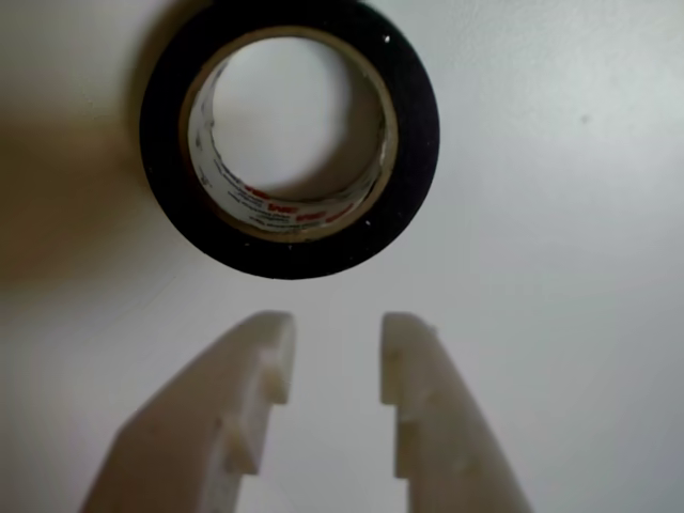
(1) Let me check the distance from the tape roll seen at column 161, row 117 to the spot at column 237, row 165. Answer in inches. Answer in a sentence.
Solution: The distance from the tape roll seen at column 161, row 117 to the spot at column 237, row 165 is 1.2 inches.
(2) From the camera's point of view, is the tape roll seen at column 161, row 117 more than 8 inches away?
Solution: Nope.
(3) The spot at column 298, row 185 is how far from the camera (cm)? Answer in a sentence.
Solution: The spot at column 298, row 185 has a depth from the camera of 12.1 centimetres.
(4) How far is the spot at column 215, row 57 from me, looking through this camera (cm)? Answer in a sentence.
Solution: The distance from the camera to the spot at column 215, row 57 is 9.3 centimetres.
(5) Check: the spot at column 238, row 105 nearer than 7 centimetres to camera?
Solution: Nope.
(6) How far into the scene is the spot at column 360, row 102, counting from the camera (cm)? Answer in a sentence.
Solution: The spot at column 360, row 102 has a depth from the camera of 10.9 centimetres.
